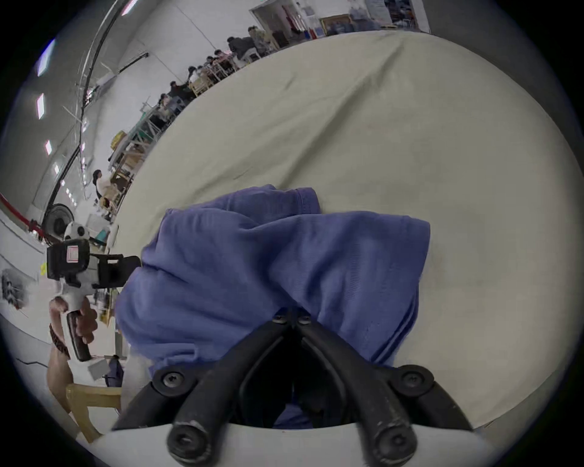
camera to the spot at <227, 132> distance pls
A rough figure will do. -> Depth: 0.28 m.
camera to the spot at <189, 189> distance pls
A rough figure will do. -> Depth: 0.25 m.
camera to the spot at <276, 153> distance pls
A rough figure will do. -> Depth: 0.19 m.
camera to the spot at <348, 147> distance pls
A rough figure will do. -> Depth: 0.15 m.
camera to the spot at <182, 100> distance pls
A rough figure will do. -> Depth: 3.65 m.
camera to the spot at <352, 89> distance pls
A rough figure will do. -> Depth: 0.19 m.
